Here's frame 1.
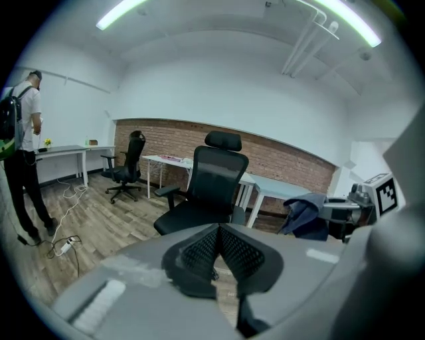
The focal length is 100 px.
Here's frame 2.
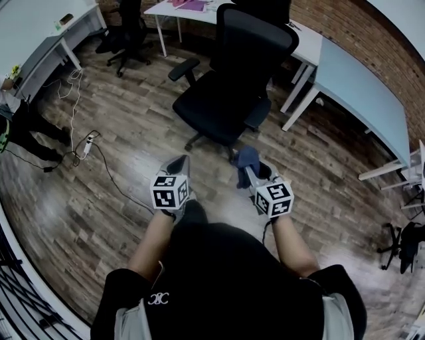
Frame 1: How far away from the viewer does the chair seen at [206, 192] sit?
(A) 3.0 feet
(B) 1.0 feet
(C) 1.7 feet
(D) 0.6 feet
(A) 3.0 feet
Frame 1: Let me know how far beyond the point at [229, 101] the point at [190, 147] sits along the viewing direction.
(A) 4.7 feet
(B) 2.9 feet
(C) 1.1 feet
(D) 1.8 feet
(C) 1.1 feet
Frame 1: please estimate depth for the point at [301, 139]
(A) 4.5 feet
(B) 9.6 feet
(A) 4.5 feet
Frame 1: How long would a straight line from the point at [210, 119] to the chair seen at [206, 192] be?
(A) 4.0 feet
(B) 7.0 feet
(A) 4.0 feet
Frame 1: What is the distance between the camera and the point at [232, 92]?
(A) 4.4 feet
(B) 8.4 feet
(A) 4.4 feet
